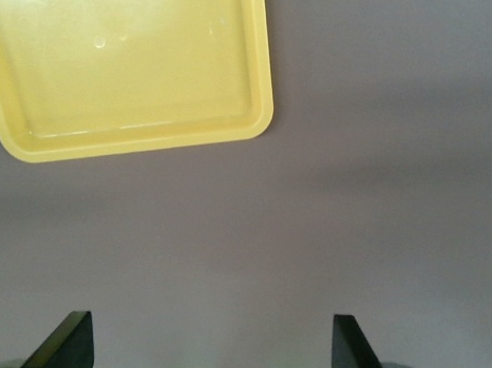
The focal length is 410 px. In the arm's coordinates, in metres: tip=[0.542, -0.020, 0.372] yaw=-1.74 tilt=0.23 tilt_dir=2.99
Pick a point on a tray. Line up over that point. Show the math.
Tray: at (115, 32)
Going straight down, the gripper lands at: (229, 122)
Error right in the picture ≈ -0.132 m
Error up in the picture ≈ 0.109 m
Picture right, in the arm's axes = (cos(yaw), sin(yaw)) = (cos(-1.74), sin(-1.74)) = (-0.168, -0.986)
Picture up, in the arm's axes = (-sin(yaw), cos(yaw)) = (0.986, -0.168)
Move = error right × picture right + error up × picture up = -0.132 × (-0.168, -0.986) + 0.109 × (0.986, -0.168) = (0.130, 0.112) m
Target = tip + move = (0.542, -0.020) + (0.130, 0.112) = (0.672, 0.092) m
Distance to move = √(0.130² + 0.112²) = 0.172 m
Lined up before moving (within 0.02 m)? 0.172 ≥ 0.02, so no
